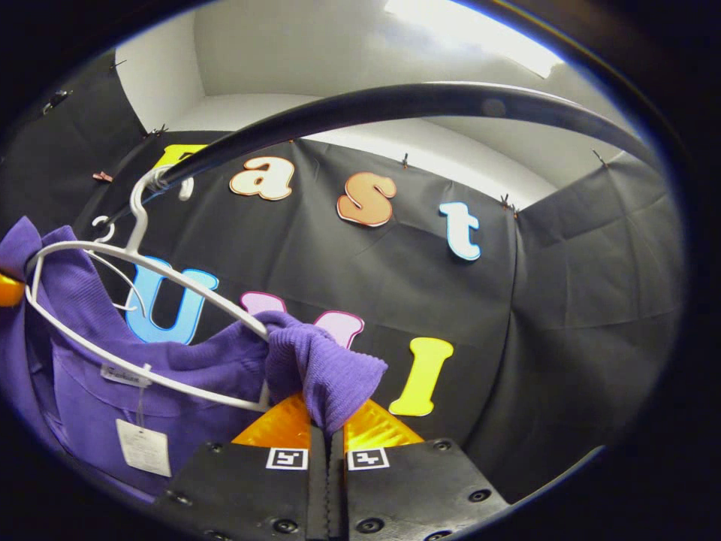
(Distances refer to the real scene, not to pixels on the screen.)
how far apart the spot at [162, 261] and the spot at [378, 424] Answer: 77.5 cm
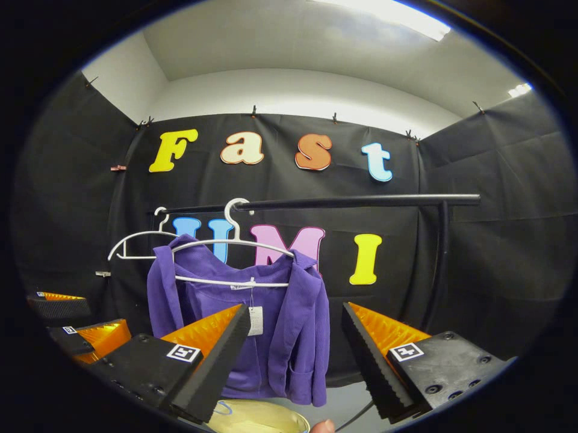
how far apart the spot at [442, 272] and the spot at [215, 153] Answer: 104.5 cm
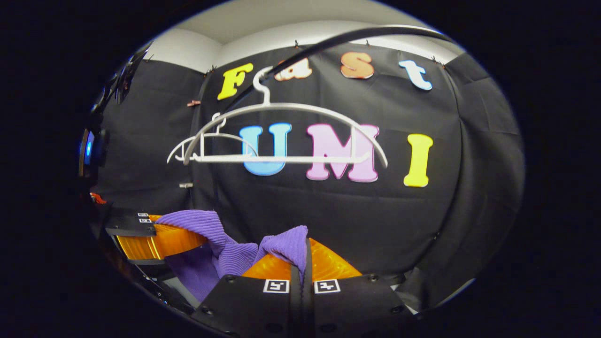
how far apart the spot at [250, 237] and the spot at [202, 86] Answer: 132.5 cm
